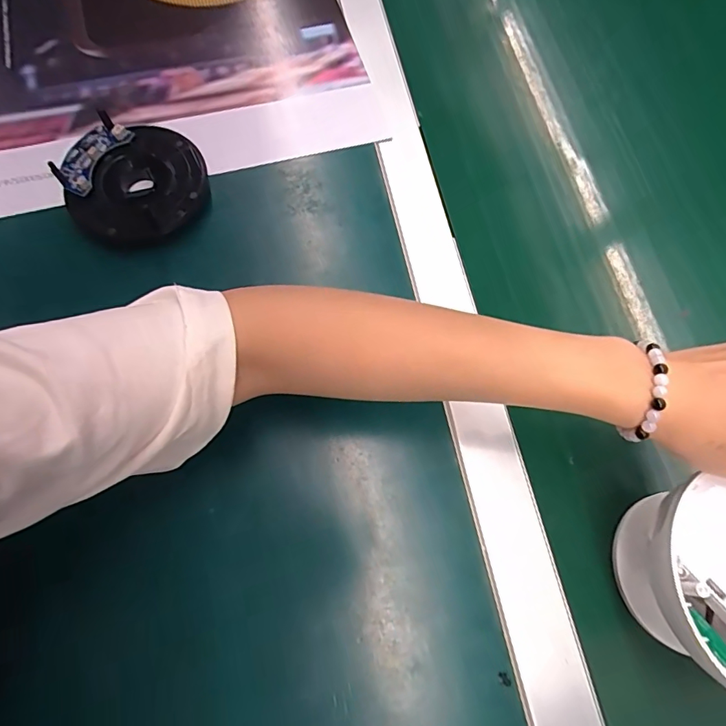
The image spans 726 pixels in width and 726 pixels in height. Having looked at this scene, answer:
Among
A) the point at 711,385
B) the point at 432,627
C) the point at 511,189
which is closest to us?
the point at 711,385

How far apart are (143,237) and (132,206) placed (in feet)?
0.080

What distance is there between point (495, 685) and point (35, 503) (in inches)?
10.24

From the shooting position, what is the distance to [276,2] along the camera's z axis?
17.61 inches

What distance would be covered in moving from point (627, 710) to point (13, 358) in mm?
434

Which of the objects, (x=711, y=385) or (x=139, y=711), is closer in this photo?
(x=711, y=385)

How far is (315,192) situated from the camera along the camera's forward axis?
36.8 centimetres

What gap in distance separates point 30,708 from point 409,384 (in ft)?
1.009

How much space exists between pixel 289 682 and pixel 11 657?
0.173 m

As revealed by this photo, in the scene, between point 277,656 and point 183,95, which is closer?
point 277,656

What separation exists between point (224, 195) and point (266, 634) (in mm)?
330

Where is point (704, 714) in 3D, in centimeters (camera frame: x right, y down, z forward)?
(23.2, 23.8, 31.2)

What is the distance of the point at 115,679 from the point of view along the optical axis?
0.300 m

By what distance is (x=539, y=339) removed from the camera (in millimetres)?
228

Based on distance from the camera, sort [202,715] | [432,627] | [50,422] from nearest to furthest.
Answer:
[50,422] < [432,627] < [202,715]

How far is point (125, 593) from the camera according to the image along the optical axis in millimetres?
314

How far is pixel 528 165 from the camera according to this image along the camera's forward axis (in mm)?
376

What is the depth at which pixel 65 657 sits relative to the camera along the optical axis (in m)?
0.296

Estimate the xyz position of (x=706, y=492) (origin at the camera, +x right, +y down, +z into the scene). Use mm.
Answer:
(176, 67, 236)

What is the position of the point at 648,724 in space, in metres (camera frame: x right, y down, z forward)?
(0.199, 0.252, 0.321)

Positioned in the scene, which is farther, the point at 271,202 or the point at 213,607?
the point at 271,202

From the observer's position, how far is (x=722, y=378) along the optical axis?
20.6 centimetres

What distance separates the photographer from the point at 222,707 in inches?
11.94
